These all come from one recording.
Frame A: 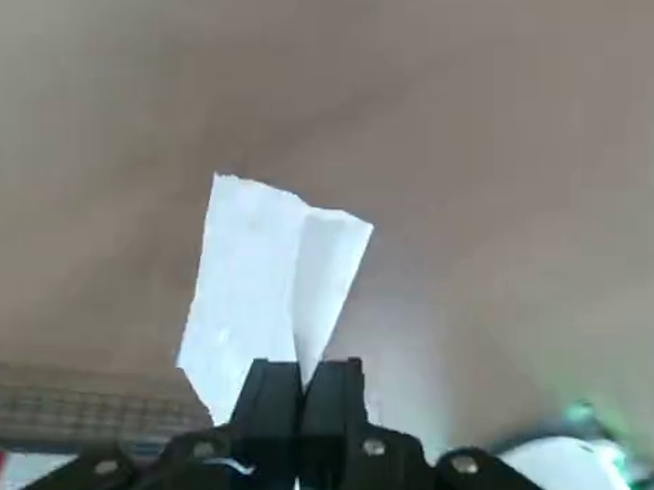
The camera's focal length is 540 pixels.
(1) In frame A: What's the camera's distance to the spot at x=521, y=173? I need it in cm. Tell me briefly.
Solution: About 34.4 centimeters.
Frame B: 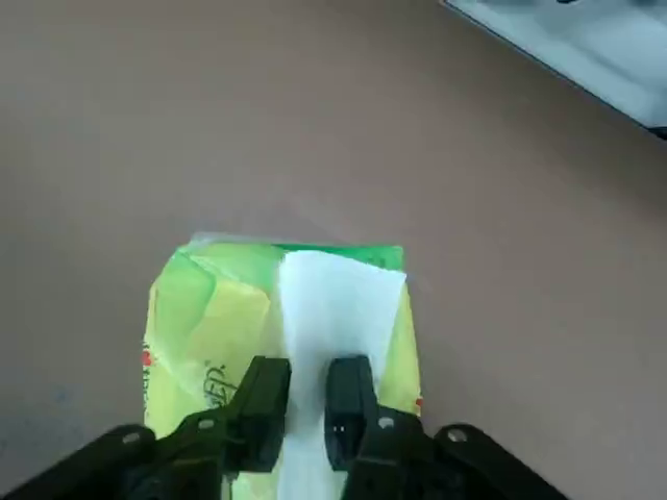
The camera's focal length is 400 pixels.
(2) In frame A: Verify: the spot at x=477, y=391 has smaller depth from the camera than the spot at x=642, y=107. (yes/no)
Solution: No.
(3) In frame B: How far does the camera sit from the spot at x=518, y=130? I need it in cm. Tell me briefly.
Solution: Close to 23.1 centimeters.
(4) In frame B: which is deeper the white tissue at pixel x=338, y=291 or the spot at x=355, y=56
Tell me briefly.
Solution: I'd go with the spot at x=355, y=56.
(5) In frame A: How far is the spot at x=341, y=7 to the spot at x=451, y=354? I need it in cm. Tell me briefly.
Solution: approx 27.6 centimeters
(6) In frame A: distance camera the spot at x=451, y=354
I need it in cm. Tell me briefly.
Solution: Roughly 42.7 centimeters.
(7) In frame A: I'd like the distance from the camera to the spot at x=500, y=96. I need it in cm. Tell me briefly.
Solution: Roughly 31.1 centimeters from the viewpoint.
